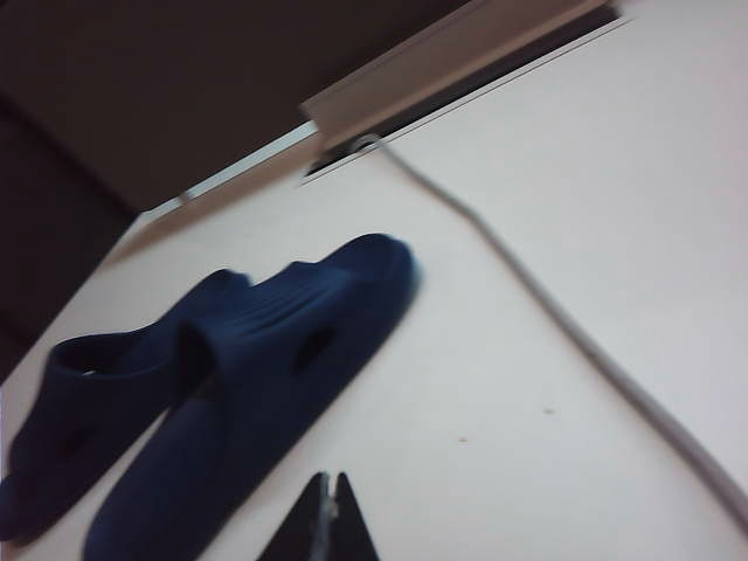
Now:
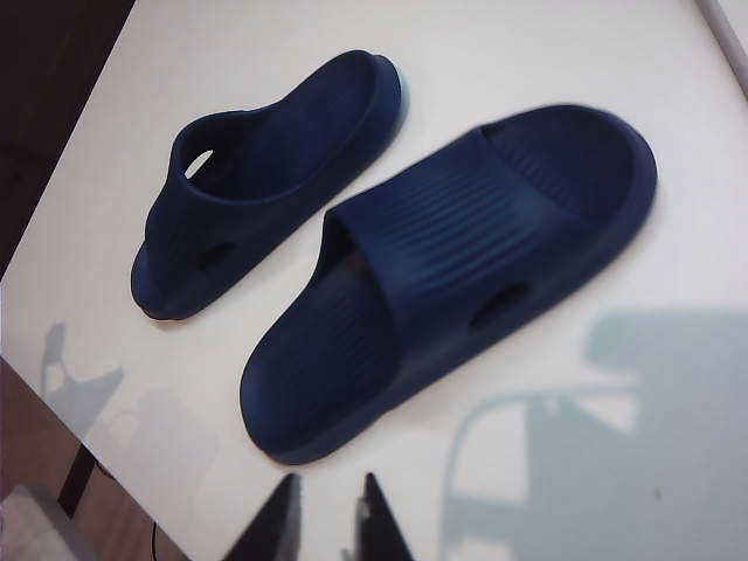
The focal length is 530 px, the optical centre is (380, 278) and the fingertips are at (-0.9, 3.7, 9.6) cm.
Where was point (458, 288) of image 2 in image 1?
[279, 327]
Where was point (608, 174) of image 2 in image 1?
[381, 256]
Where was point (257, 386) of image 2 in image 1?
[104, 531]
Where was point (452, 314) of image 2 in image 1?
[276, 351]
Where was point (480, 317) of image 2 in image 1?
[308, 367]
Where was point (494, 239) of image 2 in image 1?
[307, 297]
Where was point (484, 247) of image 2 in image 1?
[299, 304]
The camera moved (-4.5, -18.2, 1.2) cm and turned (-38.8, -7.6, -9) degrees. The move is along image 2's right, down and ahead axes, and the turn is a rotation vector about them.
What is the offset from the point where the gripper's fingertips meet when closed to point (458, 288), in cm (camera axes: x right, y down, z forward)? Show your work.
Same point in image 1: (279, 327)
Lens distortion: small
Without the rotation = (279, 327) rotated by (38.8, 7.6, 9) degrees = (365, -84)
Shift in y = -84 - 288 = -372 px
Pixels from centre = -84 - 278 = -362 px
Depth = (focal length * move down - pixels from centre * move ahead) / shift = (530 * (-18.2) - (-362) * 1.2) / (-372) = (-9646 - (-434.4)) / (-372) = -9211.6 / (-372) = 24.8 cm
Right of the camera = (x - centre x) * depth / focal length = (458 - 380) * 24.8 / 530 = 3.6 cm
Down from the camera = (y - centre y) * depth / focal length = (288 - 278) * 24.8 / 530 = 0.5 cm
Offset = (right, down, depth) - fingertips = (3.6, 0.5, 24.8) - (-0.9, 3.7, 9.6) = (4.5, -3.2, 15.2) cm
If I closed now, would that point be between the fingertips? no
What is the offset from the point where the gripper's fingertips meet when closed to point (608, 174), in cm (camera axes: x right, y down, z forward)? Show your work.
Same point in image 1: (381, 256)
Lens distortion: small
Without the rotation = (381, 256) rotated by (38.8, 7.6, 9) degrees = (507, -180)
Shift in y = -180 - 174 = -354 px
Pixels from centre = -180 - 278 = -458 px
Depth = (focal length * move down - pixels from centre * move ahead) / shift = (530 * (-18.2) - (-458) * 1.2) / (-354) = (-9646 - (-549.6)) / (-354) = -9096.4 / (-354) = 25.7 cm
Right of the camera = (x - centre x) * depth / focal length = (608 - 380) * 25.7 / 530 = 11.1 cm
Down from the camera = (y - centre y) * depth / focal length = (174 - 278) * 25.7 / 530 = -5.0 cm
Offset = (right, down, depth) - fingertips = (11.1, -5.0, 25.7) - (-0.9, 3.7, 9.6) = (12.0, -8.7, 16.1) cm
If I closed now, would that point be between the fingertips? no
